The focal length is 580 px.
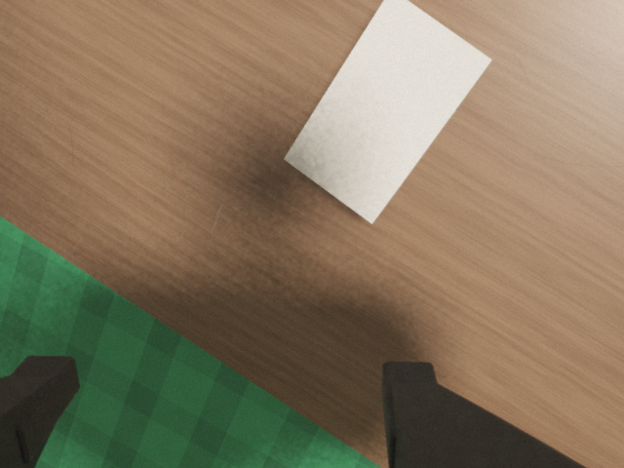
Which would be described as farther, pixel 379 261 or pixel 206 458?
pixel 206 458

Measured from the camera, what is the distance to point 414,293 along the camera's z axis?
0.176m

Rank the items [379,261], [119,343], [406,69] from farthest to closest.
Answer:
[119,343] > [379,261] > [406,69]

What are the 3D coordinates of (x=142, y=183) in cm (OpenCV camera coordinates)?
(-5.6, -1.7, 19.3)

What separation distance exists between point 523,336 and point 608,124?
0.213 feet

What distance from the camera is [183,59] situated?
17.9 centimetres

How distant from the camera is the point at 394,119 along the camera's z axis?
14.3cm

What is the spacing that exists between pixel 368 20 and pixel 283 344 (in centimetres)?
10.5

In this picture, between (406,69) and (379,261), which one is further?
(379,261)

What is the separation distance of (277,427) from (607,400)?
4.23 inches

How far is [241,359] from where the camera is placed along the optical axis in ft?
0.655

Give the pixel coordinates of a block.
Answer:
[386,106]

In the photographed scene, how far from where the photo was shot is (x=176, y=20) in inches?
6.94

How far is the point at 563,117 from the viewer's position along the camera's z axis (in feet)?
0.500

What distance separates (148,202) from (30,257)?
0.056 m

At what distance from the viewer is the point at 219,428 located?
0.210 m

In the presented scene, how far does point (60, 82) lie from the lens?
19.3 cm

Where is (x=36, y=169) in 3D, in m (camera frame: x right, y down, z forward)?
(-0.095, -0.022, 0.204)
